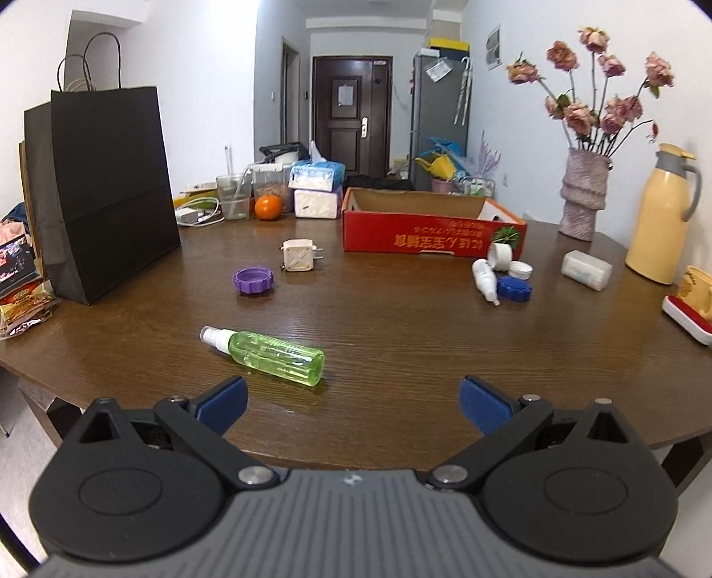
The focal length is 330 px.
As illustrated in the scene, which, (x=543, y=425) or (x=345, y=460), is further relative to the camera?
(x=345, y=460)

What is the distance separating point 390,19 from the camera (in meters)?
3.451

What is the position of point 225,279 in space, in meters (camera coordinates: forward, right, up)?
(0.468, -0.191, 0.025)

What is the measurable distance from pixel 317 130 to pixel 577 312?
4.985 metres

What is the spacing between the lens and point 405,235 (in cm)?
55.3

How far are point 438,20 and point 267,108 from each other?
7.552ft

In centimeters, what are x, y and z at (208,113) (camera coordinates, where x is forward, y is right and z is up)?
(256.1, -137.3, 172.0)

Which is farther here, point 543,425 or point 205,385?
point 205,385

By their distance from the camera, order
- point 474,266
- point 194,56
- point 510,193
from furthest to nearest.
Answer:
point 194,56 > point 510,193 > point 474,266

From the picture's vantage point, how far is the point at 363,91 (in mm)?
4266

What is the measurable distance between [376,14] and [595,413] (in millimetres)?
5120

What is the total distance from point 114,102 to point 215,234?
360 millimetres

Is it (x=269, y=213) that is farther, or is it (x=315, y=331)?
(x=269, y=213)

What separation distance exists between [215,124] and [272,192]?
8.277 feet

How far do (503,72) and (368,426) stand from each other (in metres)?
2.536

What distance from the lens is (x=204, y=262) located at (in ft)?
1.718

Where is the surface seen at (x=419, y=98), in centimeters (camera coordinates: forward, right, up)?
(281.8, 63.6, 194.2)

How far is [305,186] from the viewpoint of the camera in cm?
72.8

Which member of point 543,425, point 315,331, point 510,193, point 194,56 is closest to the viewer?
point 543,425

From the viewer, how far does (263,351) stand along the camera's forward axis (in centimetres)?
28.3

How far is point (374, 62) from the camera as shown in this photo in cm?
400.8

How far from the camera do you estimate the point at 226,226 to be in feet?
2.310

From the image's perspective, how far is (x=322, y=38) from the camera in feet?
12.532
